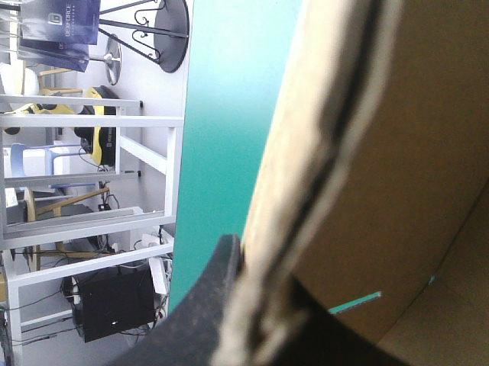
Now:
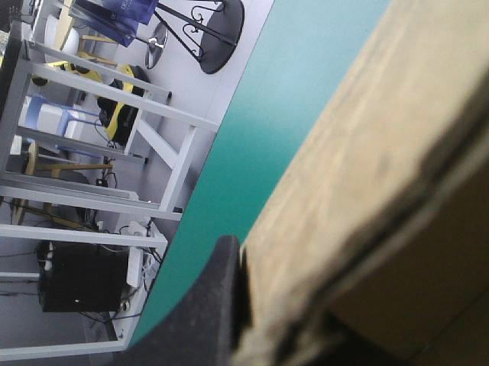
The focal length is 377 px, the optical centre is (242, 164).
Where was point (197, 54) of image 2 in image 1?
[154, 57]
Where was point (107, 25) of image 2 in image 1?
[58, 57]
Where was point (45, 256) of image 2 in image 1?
[71, 291]
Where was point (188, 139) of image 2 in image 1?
[171, 141]
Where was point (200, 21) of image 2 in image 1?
[146, 24]
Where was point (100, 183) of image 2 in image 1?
[103, 208]
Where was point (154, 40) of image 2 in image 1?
[109, 55]
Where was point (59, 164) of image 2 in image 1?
[58, 202]
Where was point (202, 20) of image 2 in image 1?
[148, 23]
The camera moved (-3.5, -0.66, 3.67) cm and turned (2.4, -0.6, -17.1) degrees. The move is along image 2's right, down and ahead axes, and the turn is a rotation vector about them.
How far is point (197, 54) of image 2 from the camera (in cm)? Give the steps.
Match in image 1: (154, 57)
Lens distortion: small
Without the rotation = (154, 57) rotated by (-2.4, 0.6, 17.1) degrees = (192, 54)
Parallax in x = 192 - 197 = -5 px, too small to triangulate
Depth ~ 228.3 cm
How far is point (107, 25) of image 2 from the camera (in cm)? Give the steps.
Match in image 1: (58, 57)
Lens distortion: small
Without the rotation = (58, 57) rotated by (-2.4, 0.6, 17.1) degrees = (102, 26)
Parallax in x = 102 - 107 = -5 px, too small to triangulate
Depth ~ 204.6 cm
